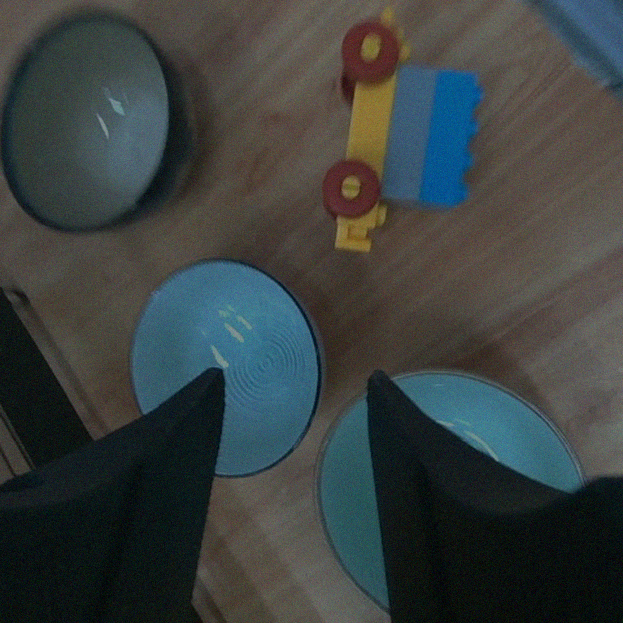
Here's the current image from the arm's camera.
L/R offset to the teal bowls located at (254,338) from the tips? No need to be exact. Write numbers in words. twenty-nine millimetres left
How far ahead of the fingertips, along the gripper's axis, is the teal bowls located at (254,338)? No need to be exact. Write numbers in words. one hundred seven millimetres
